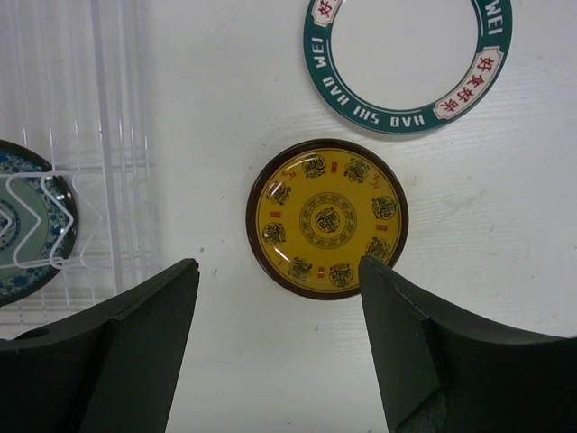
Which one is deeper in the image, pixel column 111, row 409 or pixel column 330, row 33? pixel column 330, row 33
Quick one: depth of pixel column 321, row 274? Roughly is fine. 346 mm
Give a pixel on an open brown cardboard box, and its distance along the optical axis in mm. not in the image
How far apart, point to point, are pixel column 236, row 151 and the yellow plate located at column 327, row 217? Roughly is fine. 113 mm
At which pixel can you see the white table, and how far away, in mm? column 225, row 108, 356 mm
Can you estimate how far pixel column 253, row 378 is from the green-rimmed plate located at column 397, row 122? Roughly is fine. 296 mm
